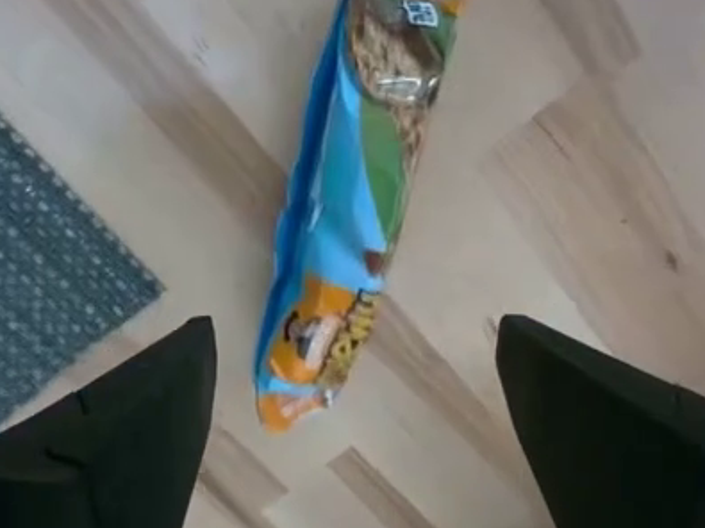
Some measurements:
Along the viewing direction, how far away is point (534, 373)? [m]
0.095
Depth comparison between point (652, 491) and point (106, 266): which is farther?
point (106, 266)
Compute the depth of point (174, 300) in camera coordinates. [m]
0.178
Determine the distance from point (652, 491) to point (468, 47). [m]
0.126
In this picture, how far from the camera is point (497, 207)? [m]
0.179
